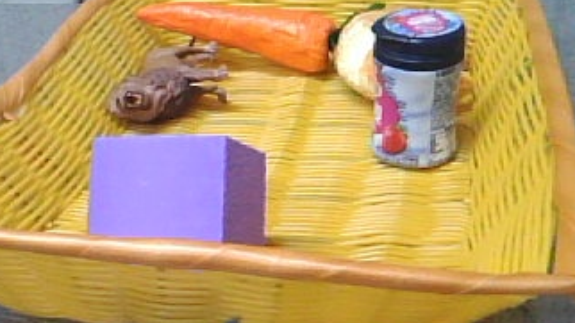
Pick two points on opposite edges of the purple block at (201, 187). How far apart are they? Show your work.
True span ≈ 7.9 cm
Opposite edges: (89, 182), (266, 190)
Apparent span = sqrt((266 - 89)^2 + (190 - 182)^2) = 177 px
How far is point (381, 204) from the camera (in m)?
0.467
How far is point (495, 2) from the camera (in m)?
0.584
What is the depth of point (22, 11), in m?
0.817
